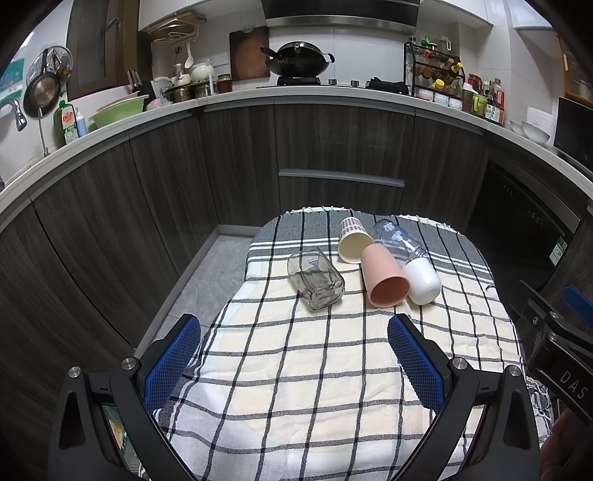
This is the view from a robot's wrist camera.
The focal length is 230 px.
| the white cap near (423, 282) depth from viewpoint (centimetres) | 33.7 |
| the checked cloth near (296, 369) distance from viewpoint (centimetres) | 28.9 |
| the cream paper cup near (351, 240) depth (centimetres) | 43.0 |
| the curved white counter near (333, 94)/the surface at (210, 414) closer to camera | surface at (210, 414) |
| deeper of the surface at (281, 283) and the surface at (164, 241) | surface at (164, 241) |
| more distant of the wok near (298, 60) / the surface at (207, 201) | surface at (207, 201) |
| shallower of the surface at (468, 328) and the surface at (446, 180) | surface at (468, 328) |
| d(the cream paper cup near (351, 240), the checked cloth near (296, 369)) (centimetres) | 25.7 |
